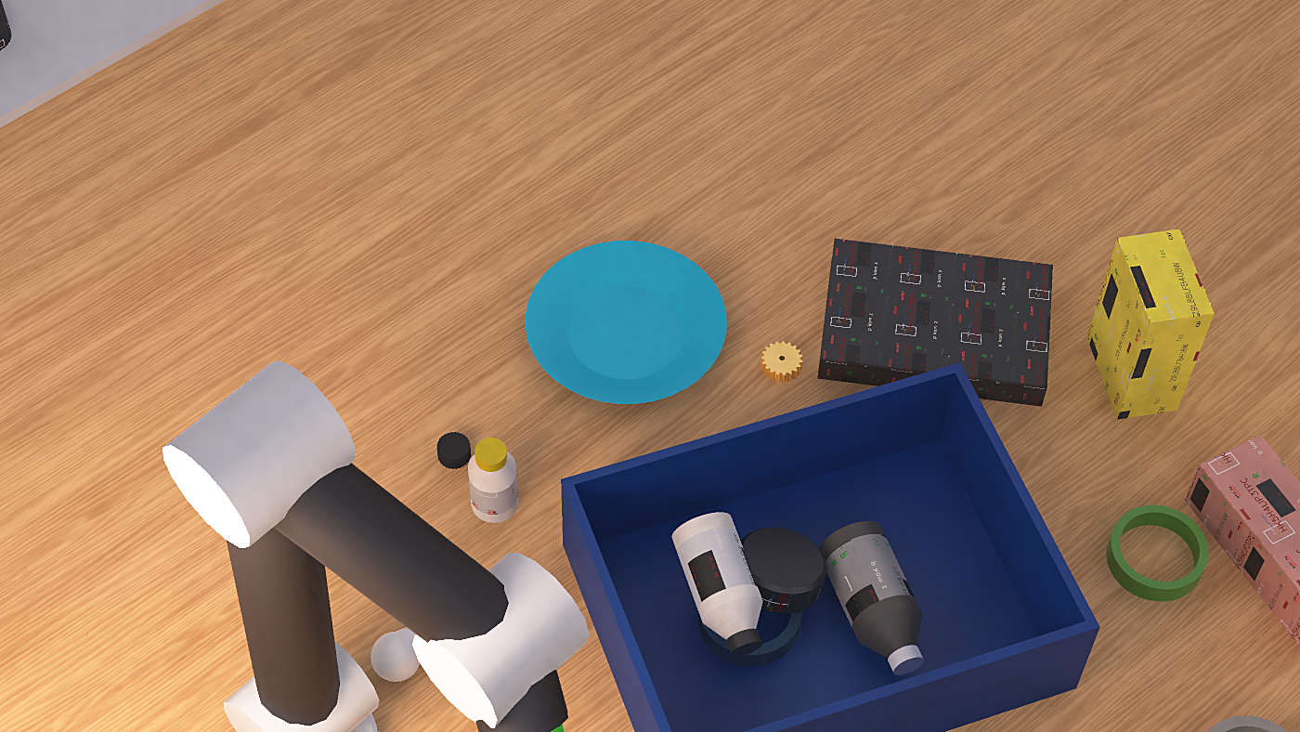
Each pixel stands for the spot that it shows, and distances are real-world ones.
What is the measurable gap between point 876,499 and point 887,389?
12.7cm

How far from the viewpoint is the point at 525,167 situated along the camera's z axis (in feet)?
7.90

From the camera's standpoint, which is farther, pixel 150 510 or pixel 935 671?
pixel 150 510

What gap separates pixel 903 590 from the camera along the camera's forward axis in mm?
2050

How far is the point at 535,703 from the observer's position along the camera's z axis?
1.66m

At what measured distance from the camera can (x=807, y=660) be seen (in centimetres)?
207.3

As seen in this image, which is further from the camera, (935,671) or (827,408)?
(827,408)

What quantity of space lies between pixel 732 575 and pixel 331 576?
394mm

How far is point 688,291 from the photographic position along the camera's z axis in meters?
2.30

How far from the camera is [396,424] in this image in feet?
7.27

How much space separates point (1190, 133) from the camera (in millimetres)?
2453

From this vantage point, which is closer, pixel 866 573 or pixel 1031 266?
pixel 866 573

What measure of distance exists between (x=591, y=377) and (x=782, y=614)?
0.32 m

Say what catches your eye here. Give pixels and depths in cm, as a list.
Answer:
- cap [453,450]: 218.2 cm
- bottle [721,580]: 199.6 cm

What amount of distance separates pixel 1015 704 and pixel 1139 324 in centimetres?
38.3

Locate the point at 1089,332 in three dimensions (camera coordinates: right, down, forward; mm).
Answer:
(449, -35, 2280)

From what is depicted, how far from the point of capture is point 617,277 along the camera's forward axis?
2.32 meters

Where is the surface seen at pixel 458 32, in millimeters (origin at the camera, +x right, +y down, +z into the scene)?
(-216, -377, 2520)
